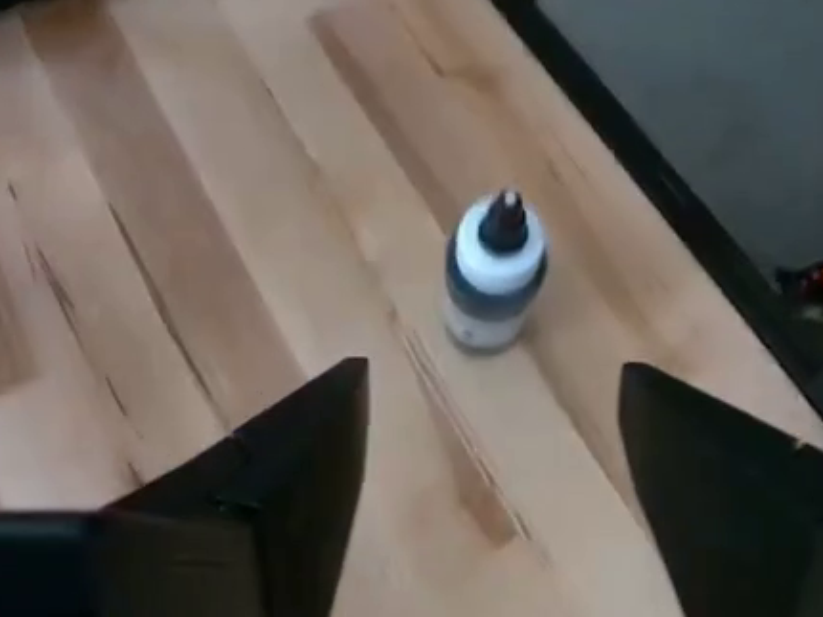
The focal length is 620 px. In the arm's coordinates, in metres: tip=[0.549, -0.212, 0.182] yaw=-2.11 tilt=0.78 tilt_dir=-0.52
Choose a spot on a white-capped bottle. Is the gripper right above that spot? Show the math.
White-capped bottle: at (500, 280)
Where the gripper would land: (487, 495)
Gap right in the image ≈ 0.004 m
Gap up in the image ≈ 0.054 m
Image right, in the arm's axes = (cos(yaw), sin(yaw)) = (cos(-2.11), sin(-2.11)) = (-0.513, -0.858)
Image up, in the arm's axes = (-sin(yaw), cos(yaw)) = (0.858, -0.513)
Move = gap right * image right + gap up * image up = 0.004 * (-0.513, -0.858) + 0.054 * (0.858, -0.513) = (0.044, -0.031) m
Goal = tip + move = (0.549, -0.212) + (0.044, -0.031) = (0.593, -0.243) m
Length of the move = sqrt(0.044^2 + (-0.031)^2) = 0.054 m
Lined up (within 0.02 m)? 0.054 >= 0.02, so no
